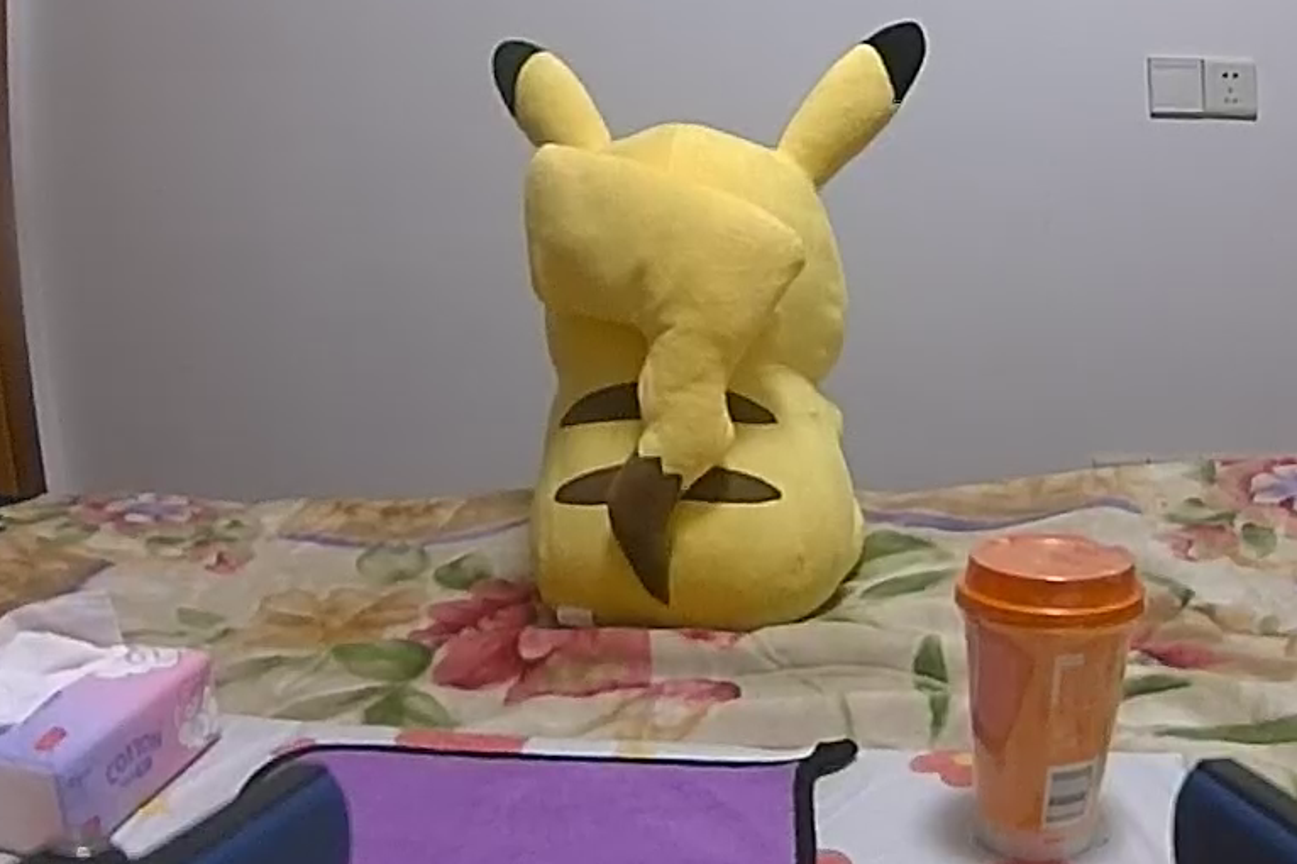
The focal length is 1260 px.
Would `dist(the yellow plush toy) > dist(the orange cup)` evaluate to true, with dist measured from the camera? yes
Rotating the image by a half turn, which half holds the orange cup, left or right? left
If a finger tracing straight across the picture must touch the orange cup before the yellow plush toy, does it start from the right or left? right
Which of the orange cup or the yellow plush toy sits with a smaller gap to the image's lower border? the orange cup
